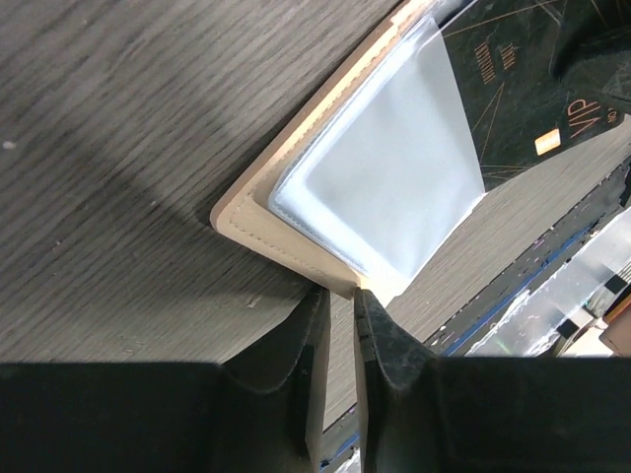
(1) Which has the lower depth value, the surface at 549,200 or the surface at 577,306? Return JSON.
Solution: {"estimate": "surface at 549,200"}
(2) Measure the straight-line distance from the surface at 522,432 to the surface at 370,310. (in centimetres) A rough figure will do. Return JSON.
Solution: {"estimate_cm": 8}
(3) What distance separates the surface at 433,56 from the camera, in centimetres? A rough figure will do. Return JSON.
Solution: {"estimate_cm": 10}
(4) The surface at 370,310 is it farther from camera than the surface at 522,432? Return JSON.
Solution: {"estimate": true}
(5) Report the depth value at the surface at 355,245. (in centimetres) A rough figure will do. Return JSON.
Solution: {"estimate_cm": 13}
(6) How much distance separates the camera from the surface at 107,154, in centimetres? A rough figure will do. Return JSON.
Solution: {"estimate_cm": 8}
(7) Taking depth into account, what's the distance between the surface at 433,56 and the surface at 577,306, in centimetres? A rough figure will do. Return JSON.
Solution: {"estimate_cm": 72}
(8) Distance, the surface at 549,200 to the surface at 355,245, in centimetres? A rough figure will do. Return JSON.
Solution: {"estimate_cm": 16}
